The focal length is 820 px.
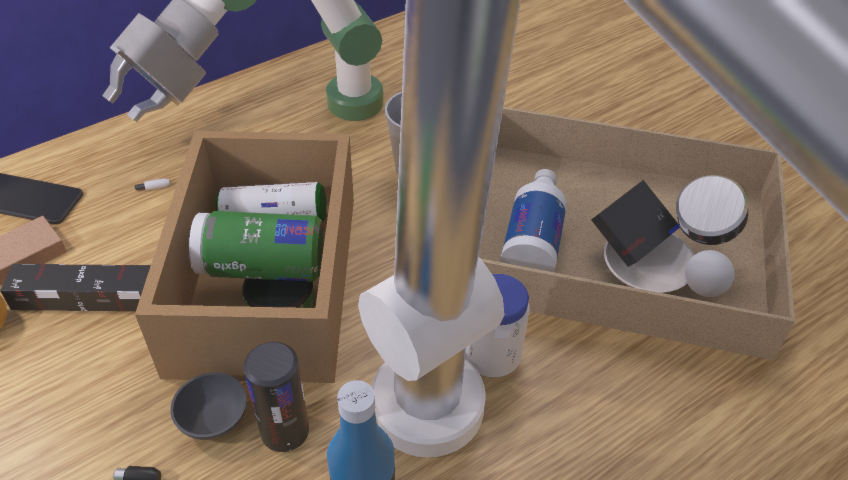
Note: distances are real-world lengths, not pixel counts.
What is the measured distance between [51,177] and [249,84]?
0.336m

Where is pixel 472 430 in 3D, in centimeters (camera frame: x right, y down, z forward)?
(5.2, 20.3, 87.5)

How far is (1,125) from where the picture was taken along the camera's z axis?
1.396 m

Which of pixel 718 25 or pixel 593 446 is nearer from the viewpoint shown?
pixel 718 25

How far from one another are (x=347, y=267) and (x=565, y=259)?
0.284 metres

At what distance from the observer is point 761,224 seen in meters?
1.123

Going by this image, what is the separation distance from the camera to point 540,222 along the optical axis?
3.354 ft

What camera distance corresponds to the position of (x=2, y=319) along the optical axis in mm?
964

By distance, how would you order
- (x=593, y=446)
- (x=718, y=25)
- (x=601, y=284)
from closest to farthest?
(x=718, y=25), (x=593, y=446), (x=601, y=284)

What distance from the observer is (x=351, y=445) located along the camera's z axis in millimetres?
689

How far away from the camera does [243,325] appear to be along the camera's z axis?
2.834 ft

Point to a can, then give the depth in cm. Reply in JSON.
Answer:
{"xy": [277, 395], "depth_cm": 79.7}

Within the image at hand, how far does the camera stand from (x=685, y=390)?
0.941 m

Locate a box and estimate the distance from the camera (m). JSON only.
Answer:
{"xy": [635, 223], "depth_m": 1.040}

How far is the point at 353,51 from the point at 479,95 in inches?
26.30

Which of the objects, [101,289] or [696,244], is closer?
[101,289]

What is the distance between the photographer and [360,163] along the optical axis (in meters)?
1.200

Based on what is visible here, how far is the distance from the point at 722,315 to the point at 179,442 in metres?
0.622

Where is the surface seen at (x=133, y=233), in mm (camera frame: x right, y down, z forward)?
(-388, -9, 1097)
